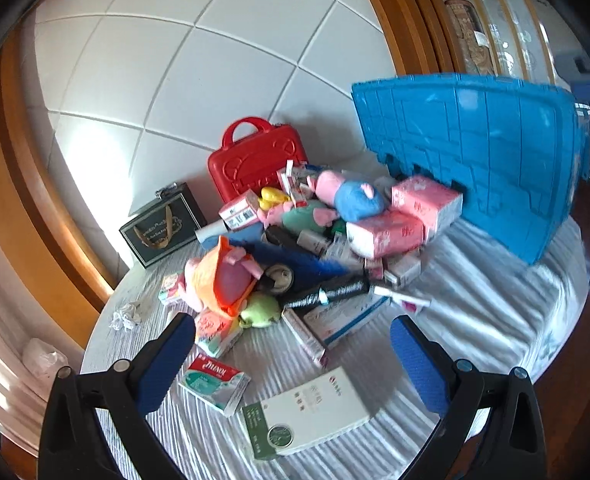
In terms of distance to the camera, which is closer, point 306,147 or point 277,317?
point 277,317

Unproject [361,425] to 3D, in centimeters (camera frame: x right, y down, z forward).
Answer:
(7.3, 20.0, 19.1)

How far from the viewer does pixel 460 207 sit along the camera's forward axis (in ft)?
1.174

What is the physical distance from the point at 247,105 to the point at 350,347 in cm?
79.7

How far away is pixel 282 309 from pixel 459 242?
359mm

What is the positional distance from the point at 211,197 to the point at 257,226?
318 millimetres

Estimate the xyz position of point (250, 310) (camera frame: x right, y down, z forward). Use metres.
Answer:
(-0.071, 0.112, 0.358)

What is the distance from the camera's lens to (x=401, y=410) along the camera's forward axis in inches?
8.03

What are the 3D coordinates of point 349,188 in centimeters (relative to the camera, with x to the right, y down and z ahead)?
(10.9, -10.4, 46.0)

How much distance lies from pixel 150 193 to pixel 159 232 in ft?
0.552

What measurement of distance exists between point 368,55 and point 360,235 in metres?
0.898

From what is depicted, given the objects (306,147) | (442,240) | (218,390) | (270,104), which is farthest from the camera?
(306,147)

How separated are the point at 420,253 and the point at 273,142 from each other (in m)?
0.502

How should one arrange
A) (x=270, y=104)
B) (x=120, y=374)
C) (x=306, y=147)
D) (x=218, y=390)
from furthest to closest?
(x=306, y=147)
(x=270, y=104)
(x=218, y=390)
(x=120, y=374)

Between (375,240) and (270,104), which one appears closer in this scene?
(375,240)

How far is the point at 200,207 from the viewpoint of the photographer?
32.69 inches

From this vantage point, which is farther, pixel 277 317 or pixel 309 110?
pixel 309 110

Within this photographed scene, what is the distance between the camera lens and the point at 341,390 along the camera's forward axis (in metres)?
0.225

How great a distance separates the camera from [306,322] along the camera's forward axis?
1.126ft

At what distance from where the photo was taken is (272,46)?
25.41 inches

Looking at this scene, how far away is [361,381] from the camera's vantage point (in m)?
0.256

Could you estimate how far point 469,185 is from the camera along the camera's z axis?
318 mm

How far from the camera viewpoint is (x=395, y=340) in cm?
10.1
